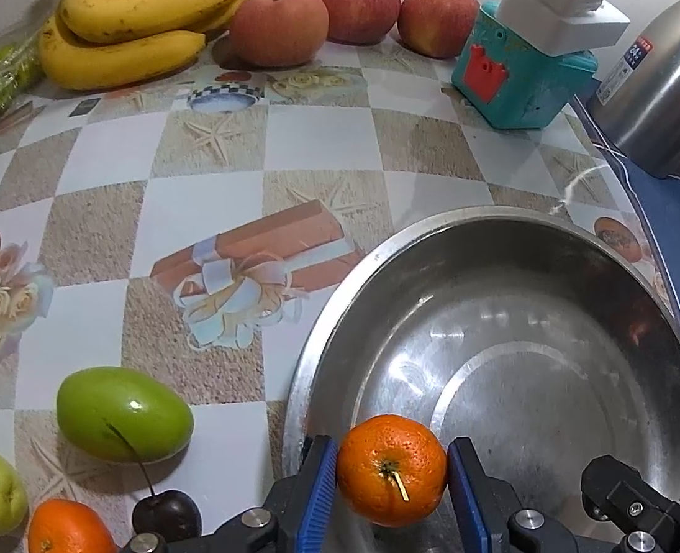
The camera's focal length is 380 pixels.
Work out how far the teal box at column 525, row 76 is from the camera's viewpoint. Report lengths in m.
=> 0.211
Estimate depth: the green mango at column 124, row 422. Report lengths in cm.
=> 10.6
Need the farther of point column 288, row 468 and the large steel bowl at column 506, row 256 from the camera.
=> large steel bowl at column 506, row 256
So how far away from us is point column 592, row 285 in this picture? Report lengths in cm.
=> 17.8
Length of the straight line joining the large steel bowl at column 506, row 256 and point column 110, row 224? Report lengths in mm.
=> 203
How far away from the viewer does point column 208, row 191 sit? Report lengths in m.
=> 0.190
